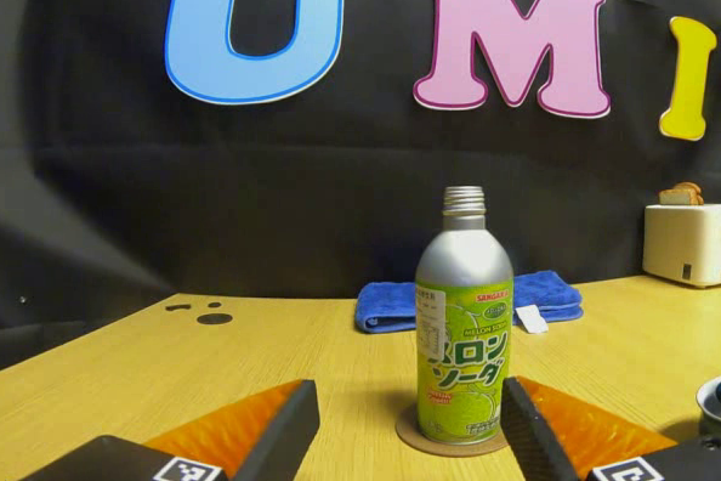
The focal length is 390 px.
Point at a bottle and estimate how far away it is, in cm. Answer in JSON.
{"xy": [464, 279], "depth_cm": 21.9}
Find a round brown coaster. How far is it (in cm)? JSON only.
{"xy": [409, 431], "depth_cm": 25.1}
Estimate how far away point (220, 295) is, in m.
0.63
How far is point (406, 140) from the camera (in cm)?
58.0
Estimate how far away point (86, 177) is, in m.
0.49
